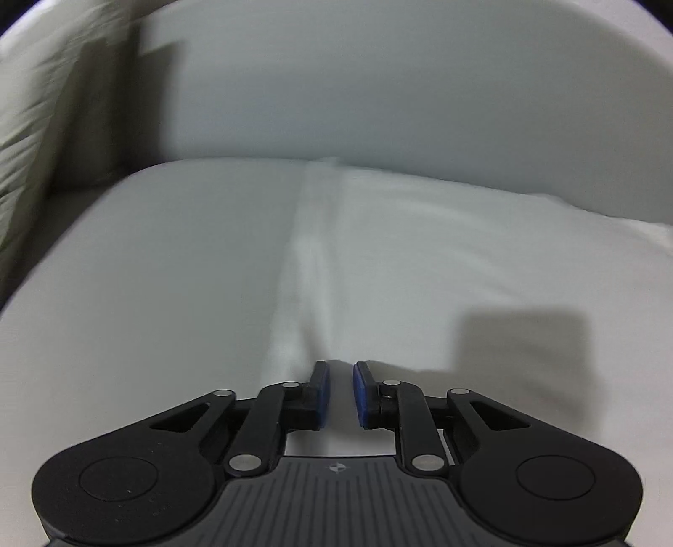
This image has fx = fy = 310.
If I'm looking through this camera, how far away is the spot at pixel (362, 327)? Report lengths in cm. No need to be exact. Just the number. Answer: 20
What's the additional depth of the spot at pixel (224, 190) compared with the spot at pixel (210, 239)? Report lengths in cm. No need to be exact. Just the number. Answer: 6
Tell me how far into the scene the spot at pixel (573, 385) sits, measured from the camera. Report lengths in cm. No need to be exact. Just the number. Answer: 17
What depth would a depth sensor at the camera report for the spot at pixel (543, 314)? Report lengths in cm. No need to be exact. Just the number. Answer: 21
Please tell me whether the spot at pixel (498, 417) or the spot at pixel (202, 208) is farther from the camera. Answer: spot at pixel (202, 208)
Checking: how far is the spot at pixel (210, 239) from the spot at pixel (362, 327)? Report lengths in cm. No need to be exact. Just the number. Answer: 16
